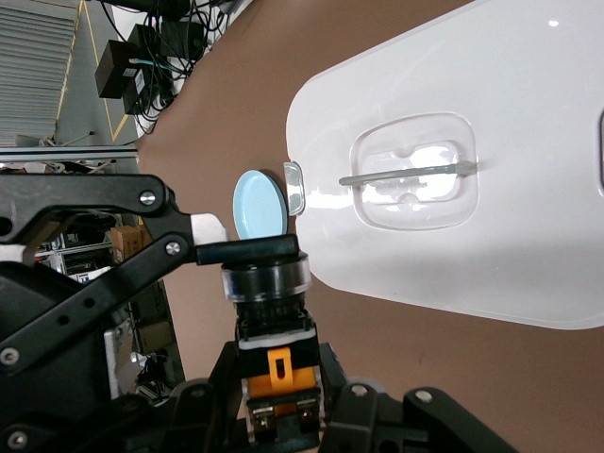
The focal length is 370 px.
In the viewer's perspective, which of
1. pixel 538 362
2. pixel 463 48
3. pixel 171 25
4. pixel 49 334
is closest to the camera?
pixel 49 334

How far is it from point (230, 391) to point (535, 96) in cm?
25.3

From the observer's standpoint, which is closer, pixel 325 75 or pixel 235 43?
pixel 325 75

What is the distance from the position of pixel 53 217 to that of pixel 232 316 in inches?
31.68

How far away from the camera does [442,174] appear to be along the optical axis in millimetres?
296

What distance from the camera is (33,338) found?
5.62 inches

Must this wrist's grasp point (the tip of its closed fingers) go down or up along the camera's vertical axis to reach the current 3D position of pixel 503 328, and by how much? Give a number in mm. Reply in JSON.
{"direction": "down", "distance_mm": 56}

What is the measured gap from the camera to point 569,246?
0.236 metres

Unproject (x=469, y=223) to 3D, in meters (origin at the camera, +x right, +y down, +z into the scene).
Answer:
(0.129, -0.004, 0.284)

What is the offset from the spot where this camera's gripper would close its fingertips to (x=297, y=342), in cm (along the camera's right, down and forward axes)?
(0.8, -1.9, -3.3)

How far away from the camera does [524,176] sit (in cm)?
25.0

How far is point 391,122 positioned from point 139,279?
0.254 meters

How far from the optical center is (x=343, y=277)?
398 mm

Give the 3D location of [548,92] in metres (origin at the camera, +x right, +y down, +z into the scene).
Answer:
(0.156, -0.086, 0.231)

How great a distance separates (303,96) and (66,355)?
33.3 cm

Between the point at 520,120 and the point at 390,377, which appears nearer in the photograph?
the point at 520,120

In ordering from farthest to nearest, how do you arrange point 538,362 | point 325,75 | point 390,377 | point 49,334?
point 390,377 → point 538,362 → point 325,75 → point 49,334

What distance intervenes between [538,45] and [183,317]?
3.957ft

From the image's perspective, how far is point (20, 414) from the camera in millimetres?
142

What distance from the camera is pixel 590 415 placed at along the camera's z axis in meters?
0.368

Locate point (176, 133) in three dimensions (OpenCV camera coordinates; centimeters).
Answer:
(-36.3, -26.7, 102.9)

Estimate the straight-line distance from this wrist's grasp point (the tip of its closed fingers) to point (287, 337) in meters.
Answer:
0.039

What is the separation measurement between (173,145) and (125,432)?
105.6 cm

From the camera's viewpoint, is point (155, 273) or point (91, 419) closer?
point (91, 419)

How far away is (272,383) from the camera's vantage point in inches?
5.04

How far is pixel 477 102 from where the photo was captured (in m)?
0.266

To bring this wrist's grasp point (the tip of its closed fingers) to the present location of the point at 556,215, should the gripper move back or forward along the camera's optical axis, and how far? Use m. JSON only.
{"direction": "forward", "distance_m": 0.075}
